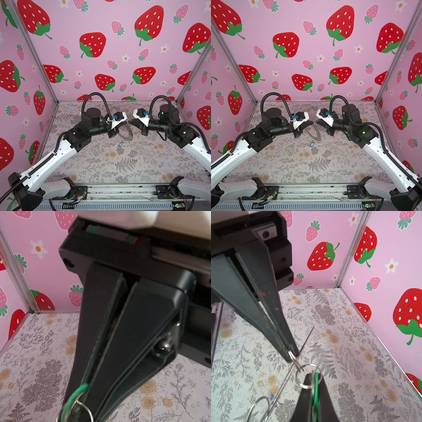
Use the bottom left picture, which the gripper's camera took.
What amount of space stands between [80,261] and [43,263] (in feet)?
2.323

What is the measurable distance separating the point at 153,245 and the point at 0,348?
766 millimetres

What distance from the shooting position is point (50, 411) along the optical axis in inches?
21.24

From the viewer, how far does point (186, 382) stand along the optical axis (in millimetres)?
529

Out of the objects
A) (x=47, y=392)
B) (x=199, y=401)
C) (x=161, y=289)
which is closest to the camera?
(x=161, y=289)

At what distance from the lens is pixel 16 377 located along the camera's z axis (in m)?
0.641

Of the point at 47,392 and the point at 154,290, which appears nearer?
the point at 154,290

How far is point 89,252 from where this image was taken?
0.122m

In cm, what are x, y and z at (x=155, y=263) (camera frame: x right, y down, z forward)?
(2.1, -2.2, 11.1)

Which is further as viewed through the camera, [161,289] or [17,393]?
[17,393]

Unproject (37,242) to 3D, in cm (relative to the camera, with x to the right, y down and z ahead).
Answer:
(-22.0, -21.7, 74.9)

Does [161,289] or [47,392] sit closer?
[161,289]

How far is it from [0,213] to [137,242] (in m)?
0.739

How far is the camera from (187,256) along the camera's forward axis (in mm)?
113

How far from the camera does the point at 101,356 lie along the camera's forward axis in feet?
0.380

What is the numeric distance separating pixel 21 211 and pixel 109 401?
0.714 m

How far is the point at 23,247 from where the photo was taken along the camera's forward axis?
0.772 metres

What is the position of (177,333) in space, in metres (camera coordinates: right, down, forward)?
(0.035, 0.009, 0.122)

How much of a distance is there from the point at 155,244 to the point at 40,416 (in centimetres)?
51.8

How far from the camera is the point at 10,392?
60.8cm

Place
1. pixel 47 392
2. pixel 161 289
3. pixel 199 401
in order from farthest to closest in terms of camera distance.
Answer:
pixel 47 392
pixel 199 401
pixel 161 289

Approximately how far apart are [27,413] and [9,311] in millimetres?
389

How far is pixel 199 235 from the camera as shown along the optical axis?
0.109 meters
